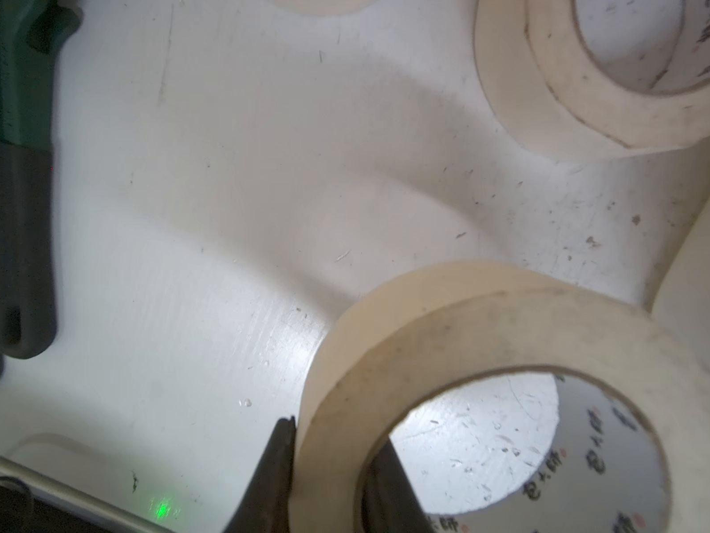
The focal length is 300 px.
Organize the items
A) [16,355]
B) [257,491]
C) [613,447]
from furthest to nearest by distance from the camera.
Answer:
[16,355]
[613,447]
[257,491]

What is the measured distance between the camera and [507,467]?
0.186 metres

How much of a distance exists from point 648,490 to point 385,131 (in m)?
0.147

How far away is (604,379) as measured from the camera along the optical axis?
0.237 ft

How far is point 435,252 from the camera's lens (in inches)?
6.34

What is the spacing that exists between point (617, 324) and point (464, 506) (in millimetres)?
173

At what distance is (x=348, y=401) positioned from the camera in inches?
2.68

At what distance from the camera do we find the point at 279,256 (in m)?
0.156

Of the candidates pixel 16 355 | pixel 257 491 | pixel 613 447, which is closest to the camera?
pixel 257 491

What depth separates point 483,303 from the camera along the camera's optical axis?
66mm

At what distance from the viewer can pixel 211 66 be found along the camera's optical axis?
13.9cm

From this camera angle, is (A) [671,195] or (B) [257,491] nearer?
(B) [257,491]

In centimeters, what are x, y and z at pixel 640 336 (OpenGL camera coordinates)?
(6.2, -1.4, -7.1)

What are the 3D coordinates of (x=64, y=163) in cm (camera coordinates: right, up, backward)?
(-15.1, 5.0, -14.1)

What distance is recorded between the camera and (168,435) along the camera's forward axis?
0.170 m

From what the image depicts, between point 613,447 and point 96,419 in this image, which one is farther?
point 96,419

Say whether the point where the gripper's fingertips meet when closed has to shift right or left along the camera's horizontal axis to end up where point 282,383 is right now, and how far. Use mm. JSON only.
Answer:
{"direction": "left", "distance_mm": 34}

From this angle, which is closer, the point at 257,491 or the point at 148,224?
the point at 257,491

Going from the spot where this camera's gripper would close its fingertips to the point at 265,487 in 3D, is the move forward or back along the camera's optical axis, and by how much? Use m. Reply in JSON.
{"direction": "back", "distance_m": 0.031}

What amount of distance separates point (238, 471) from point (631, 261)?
0.808ft

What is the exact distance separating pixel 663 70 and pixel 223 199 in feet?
0.723

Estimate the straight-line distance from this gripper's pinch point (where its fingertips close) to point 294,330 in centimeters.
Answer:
7.5

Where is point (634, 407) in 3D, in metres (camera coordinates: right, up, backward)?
(0.064, -0.030, -0.074)

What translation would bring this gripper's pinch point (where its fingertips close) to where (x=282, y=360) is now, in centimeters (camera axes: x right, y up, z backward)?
(-3.4, 0.0, -7.1)

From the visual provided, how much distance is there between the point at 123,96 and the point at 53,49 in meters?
0.035

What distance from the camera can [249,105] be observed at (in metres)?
0.143

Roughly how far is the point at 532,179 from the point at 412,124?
0.066 meters
